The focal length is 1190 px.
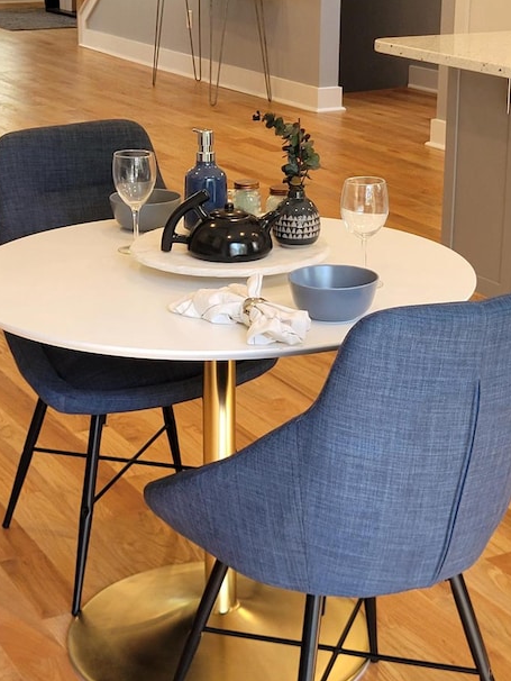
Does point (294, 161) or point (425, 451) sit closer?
point (425, 451)

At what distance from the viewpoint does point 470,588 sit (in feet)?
7.90

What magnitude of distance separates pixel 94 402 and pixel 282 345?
0.59 m

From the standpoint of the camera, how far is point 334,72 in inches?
298

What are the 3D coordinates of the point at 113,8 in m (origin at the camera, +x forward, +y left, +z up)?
(9.88, 1.18, 2.77)

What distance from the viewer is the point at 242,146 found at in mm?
6579

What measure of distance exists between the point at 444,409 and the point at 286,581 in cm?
34

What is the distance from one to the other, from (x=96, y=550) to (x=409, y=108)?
5924 mm

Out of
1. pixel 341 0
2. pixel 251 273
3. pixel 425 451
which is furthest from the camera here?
pixel 341 0

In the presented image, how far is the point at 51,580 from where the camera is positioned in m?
2.44

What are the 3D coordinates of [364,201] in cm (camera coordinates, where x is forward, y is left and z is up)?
(194, -18, 23)

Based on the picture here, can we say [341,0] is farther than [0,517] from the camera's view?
Yes

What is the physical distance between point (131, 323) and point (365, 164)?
4.55 meters

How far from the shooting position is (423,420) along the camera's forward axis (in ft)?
4.77

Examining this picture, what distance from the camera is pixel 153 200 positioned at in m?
2.31

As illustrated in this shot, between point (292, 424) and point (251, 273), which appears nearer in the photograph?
point (292, 424)

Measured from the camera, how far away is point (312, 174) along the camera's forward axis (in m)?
5.98

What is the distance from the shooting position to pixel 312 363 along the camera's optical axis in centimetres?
366

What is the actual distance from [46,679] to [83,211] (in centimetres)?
100

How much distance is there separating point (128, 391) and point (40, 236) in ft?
1.17

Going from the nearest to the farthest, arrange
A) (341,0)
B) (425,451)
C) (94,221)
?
(425,451) < (94,221) < (341,0)

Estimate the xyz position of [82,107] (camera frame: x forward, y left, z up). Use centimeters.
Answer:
(760, 111, 149)

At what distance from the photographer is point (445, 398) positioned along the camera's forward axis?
4.74 ft
